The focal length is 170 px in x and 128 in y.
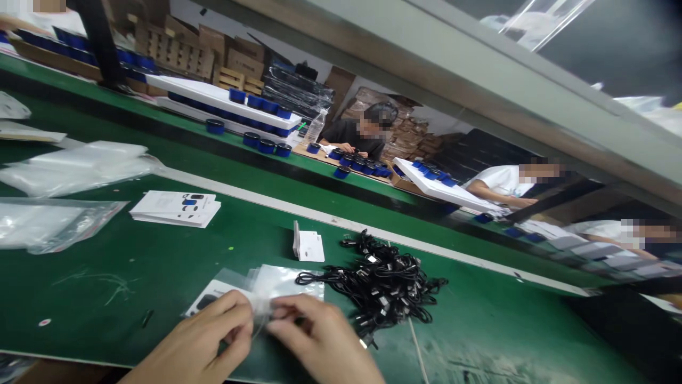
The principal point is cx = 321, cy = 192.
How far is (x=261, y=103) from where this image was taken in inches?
26.35

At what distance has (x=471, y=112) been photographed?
53.4cm

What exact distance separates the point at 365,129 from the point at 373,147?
0.706ft

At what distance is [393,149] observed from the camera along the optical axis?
4.153 m

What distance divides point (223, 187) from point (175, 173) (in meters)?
0.107

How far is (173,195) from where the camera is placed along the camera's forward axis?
318mm

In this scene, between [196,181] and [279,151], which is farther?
[279,151]

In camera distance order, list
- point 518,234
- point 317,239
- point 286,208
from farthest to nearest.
1. point 518,234
2. point 286,208
3. point 317,239

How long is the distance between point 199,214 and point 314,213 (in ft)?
0.797

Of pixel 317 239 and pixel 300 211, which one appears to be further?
pixel 300 211

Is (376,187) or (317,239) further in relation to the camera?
(376,187)

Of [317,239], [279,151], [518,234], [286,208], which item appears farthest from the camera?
[518,234]

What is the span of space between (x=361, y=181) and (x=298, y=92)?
232.2cm

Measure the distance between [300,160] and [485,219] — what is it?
111.5 cm

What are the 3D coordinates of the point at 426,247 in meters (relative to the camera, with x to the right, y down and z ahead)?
(0.301, 0.211, 0.480)

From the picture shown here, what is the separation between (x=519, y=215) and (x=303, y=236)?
142.6 centimetres

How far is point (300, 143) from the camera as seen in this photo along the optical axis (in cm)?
89.5

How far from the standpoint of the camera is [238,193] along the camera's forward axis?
397 mm

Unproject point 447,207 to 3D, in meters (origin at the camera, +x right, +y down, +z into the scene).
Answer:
(0.633, 0.107, 0.842)

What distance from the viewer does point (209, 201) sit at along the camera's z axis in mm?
335

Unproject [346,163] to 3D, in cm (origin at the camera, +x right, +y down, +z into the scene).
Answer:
(12.2, -18.8, 82.4)

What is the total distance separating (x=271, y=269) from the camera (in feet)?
0.910

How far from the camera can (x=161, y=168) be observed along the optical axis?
0.368 m
